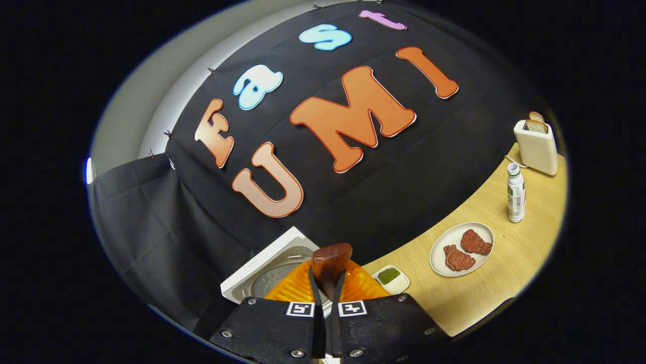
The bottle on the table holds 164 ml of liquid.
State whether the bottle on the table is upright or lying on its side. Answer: Upright
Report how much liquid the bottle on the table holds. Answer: The bottle on the table holds 164 ml of liquid.
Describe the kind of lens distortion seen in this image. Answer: Strong fisheye distortion
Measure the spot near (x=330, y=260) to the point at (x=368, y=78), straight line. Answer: approx 62.1 cm
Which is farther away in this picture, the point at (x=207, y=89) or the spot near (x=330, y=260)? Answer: The point at (x=207, y=89) is deeper.
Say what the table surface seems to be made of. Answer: The table surface seems to be made of light-coloured wood.
